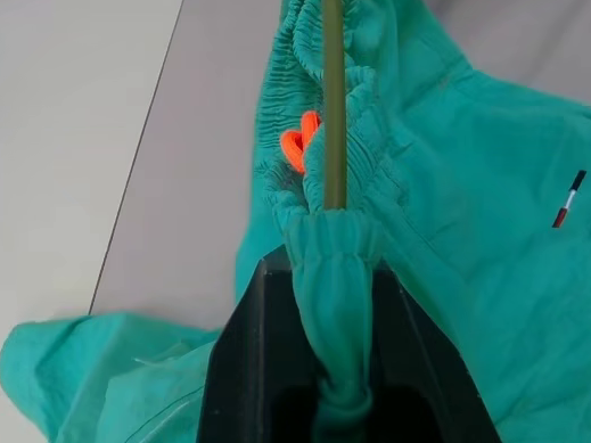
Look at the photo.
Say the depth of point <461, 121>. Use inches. roughly 11.0 in
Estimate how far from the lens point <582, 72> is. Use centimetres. roughly 29.0 cm
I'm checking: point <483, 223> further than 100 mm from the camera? yes
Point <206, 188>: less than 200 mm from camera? no
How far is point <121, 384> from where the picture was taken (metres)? roughly 0.214 m
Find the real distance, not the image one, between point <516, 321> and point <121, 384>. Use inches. roughly 7.8 in
